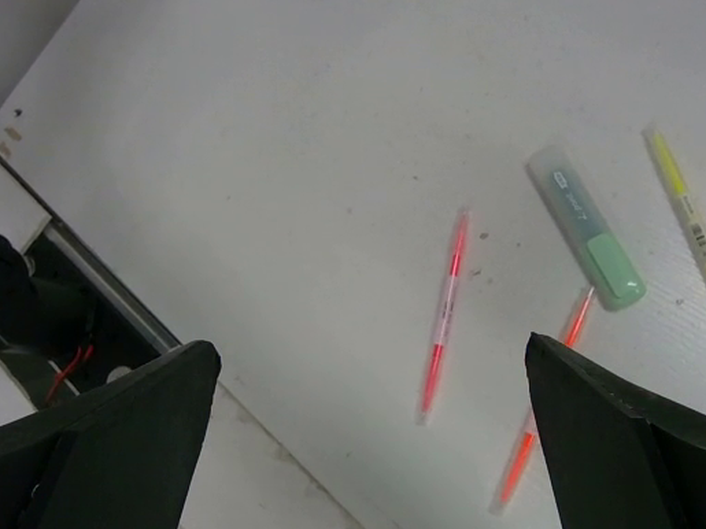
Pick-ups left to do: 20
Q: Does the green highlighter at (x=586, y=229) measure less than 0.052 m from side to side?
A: yes
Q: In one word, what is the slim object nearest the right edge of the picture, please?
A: Pen
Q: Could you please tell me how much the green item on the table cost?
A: I'm sorry, but the photo doesn't show its price.
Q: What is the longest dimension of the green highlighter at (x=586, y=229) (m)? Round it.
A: ~0.12 m
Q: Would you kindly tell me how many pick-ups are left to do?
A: 20 pick-ups
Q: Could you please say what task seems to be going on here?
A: Possibly picking up stationery
